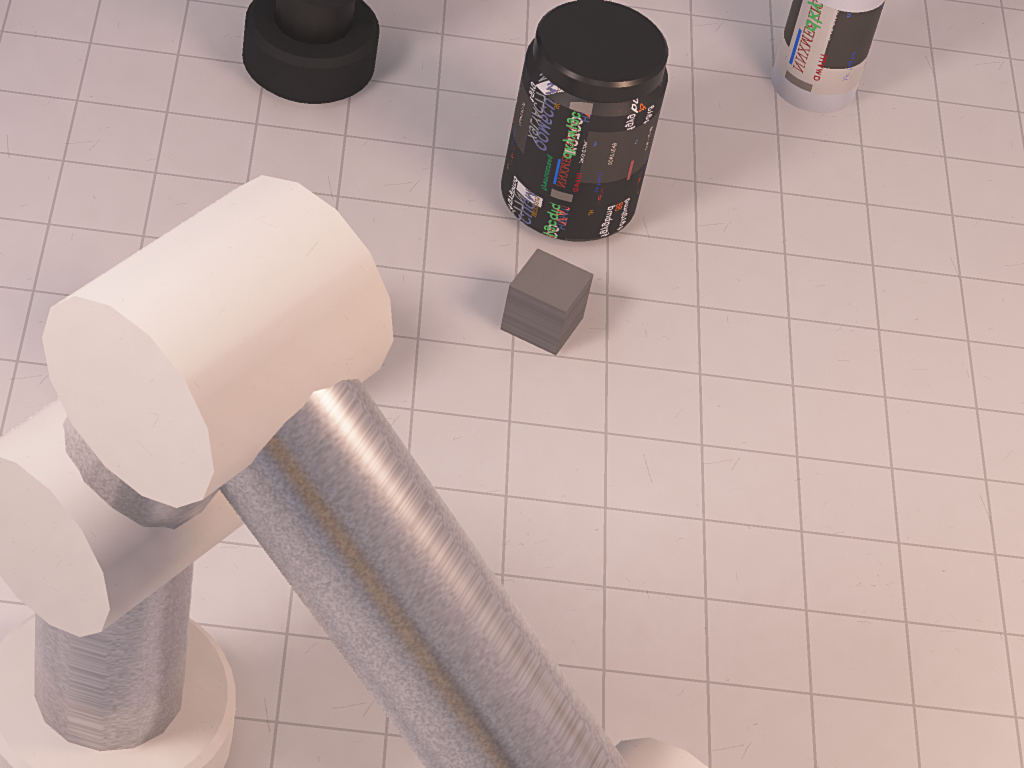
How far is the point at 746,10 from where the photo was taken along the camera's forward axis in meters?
1.608

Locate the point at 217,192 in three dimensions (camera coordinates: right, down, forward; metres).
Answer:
(-0.167, -0.109, 1.424)

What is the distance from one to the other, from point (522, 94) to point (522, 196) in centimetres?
6.3

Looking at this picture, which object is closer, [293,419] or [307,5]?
[293,419]

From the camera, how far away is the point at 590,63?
4.459 ft

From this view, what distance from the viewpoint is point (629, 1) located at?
5.238ft

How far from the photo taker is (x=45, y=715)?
1.123 m

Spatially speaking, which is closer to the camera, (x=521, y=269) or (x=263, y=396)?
(x=263, y=396)

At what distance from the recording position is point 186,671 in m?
1.157

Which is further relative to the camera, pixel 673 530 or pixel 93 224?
pixel 93 224

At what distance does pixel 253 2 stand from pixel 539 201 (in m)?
0.222

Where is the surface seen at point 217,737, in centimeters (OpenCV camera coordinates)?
(-13.3, 16.0, 113.7)

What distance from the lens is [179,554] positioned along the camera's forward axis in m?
1.017

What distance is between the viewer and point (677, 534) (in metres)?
1.303

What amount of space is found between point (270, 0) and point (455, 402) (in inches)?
11.89

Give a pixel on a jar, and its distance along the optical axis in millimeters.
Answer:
[585, 120], 1365 millimeters

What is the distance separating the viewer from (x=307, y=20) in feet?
4.780

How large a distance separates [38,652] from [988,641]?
487mm
